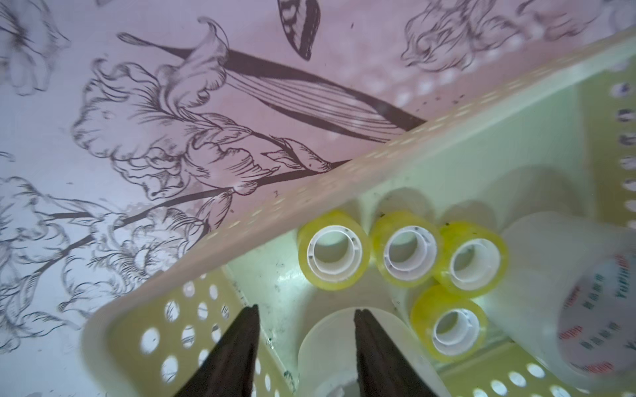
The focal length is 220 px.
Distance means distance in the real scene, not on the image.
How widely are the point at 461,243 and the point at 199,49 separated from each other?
19.7 cm

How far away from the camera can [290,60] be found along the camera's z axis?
133mm

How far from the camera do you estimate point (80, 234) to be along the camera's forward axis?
0.145 meters

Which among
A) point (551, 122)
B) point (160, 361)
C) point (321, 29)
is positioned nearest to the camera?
point (160, 361)

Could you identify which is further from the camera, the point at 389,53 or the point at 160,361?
the point at 389,53

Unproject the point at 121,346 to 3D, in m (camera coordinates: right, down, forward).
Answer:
(-0.065, 0.050, 0.078)

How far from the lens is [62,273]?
0.488ft

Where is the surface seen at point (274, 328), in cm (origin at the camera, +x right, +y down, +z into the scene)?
(-2.4, 9.3, 16.6)

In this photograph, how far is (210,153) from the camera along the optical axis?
14.0 cm

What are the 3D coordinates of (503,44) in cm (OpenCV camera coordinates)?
(12.4, -8.9, 14.0)

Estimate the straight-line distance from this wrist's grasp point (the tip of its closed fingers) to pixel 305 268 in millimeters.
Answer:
48

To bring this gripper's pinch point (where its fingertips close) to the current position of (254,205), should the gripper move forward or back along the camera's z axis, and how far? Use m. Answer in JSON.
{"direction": "forward", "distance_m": 0.054}

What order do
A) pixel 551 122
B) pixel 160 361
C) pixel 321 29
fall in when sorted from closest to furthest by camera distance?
pixel 160 361 → pixel 321 29 → pixel 551 122

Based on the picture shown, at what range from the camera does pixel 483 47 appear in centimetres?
14.0

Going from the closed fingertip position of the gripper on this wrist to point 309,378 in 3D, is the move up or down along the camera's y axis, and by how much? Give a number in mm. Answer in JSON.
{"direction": "down", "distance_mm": 57}

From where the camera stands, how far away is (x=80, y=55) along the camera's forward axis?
0.408 feet

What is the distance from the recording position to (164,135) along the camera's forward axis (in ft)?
0.447

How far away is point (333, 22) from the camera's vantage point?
0.131 meters

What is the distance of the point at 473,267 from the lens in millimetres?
161

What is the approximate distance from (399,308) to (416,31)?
17.9cm

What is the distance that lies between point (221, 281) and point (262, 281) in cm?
2.7

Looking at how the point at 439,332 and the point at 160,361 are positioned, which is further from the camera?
the point at 439,332

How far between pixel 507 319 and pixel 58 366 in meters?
0.318

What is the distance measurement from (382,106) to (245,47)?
8.9 centimetres

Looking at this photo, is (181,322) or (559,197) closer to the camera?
(181,322)

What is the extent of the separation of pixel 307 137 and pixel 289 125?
0.044 feet

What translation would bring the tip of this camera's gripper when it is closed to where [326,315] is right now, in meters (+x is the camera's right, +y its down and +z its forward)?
(0.014, 0.034, 0.072)
